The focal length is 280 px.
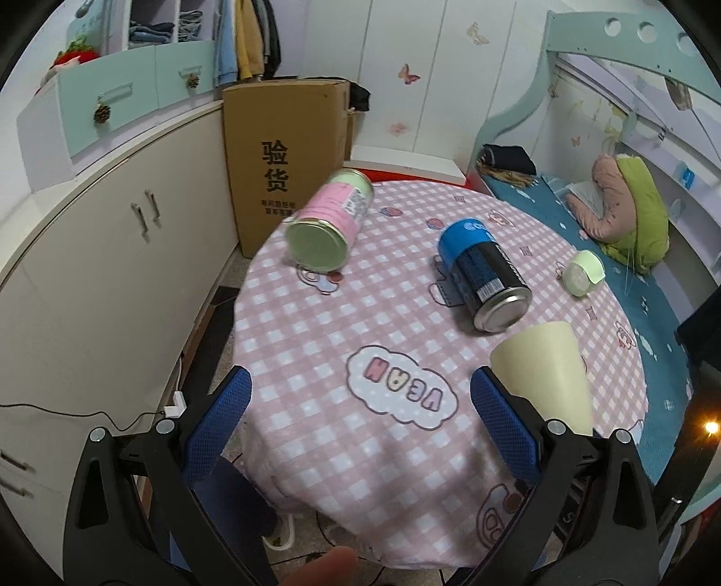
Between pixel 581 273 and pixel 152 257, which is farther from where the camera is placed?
pixel 152 257

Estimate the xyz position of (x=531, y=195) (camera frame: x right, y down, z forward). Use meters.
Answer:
(0.961, -0.532, 1.281)

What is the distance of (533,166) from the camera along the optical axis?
1.266m

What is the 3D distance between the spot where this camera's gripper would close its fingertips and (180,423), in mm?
86

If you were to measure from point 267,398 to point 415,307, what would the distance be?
165mm

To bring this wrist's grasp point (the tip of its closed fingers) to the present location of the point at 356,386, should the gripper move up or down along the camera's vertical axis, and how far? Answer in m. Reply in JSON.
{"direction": "down", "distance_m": 0.042}

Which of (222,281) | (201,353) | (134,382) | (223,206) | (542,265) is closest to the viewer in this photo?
(542,265)

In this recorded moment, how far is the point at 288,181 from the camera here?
1014 millimetres

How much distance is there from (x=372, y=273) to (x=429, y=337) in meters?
0.096

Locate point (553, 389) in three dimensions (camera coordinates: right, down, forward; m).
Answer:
(0.126, 0.065, 0.141)

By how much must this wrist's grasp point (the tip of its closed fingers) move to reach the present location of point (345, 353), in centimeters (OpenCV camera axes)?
(-1.3, 1.8, 10.1)

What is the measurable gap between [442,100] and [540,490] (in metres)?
1.768

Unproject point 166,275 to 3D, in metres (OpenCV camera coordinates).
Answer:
(-0.620, -0.047, 0.728)

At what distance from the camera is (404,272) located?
1.017 ft

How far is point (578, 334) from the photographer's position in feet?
0.882

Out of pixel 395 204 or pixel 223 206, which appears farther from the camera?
pixel 223 206

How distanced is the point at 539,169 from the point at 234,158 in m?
1.876

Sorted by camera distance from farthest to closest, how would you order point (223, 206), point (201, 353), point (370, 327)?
point (223, 206) > point (201, 353) > point (370, 327)

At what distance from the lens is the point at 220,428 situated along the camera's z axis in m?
0.080

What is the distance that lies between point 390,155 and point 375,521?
1.619 metres

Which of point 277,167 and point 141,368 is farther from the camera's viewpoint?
point 277,167

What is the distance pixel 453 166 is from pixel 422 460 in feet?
5.372

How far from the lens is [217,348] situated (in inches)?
38.98

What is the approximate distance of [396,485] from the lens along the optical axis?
15.8cm

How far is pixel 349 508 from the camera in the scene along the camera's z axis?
143 mm

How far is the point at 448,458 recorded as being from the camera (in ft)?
0.569

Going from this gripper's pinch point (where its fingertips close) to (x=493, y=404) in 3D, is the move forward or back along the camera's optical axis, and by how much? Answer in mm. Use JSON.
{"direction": "back", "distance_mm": 43}
